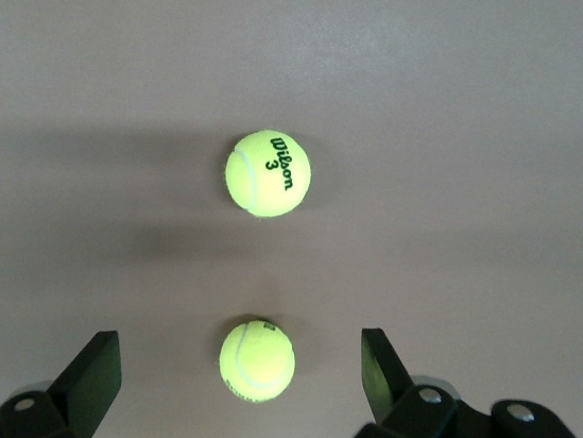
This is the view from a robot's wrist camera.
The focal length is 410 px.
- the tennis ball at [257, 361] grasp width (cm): 6.6
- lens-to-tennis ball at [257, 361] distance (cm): 34.3
